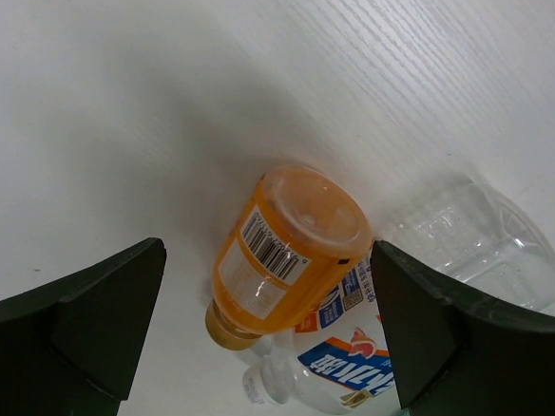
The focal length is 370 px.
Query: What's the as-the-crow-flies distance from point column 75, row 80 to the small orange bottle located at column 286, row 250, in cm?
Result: 15.2 centimetres.
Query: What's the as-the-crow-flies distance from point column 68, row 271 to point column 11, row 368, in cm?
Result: 21.6 centimetres.
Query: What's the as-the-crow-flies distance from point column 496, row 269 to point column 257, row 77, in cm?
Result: 19.9 centimetres.
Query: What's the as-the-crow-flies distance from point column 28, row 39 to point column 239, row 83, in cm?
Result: 11.4 centimetres.
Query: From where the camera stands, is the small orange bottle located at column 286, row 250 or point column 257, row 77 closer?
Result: The small orange bottle located at column 286, row 250.
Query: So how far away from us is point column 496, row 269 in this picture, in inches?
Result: 9.7 inches.
